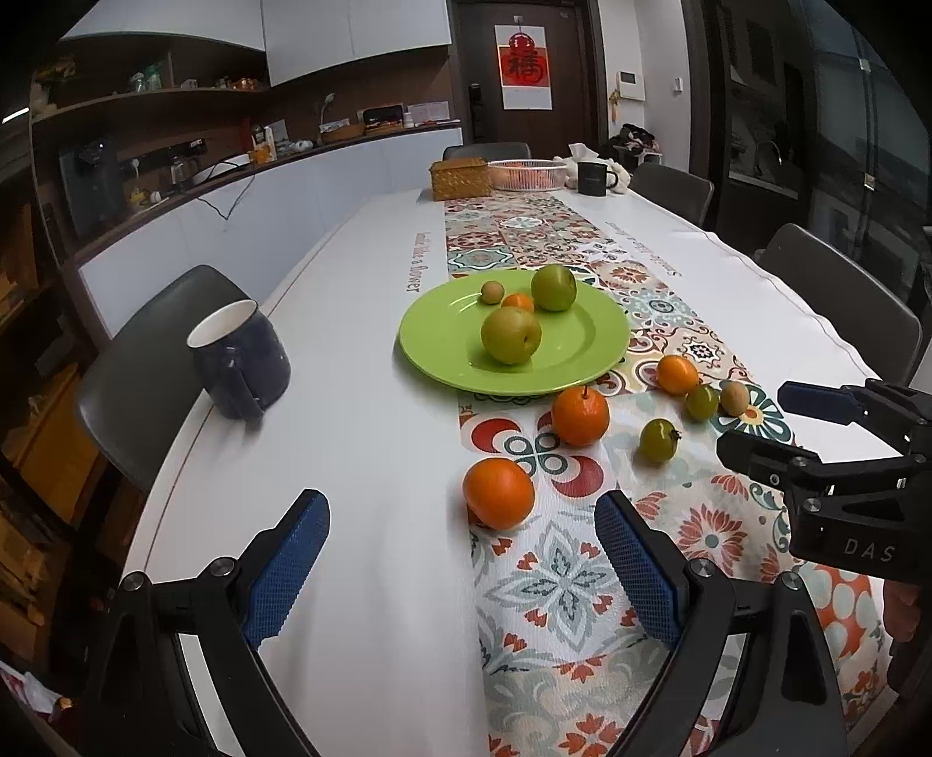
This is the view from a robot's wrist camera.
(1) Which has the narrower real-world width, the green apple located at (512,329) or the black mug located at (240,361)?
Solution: The green apple
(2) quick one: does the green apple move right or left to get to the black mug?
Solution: Left
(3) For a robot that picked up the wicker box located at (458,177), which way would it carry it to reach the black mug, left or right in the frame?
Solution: Left
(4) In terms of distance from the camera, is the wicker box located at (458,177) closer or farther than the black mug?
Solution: Farther
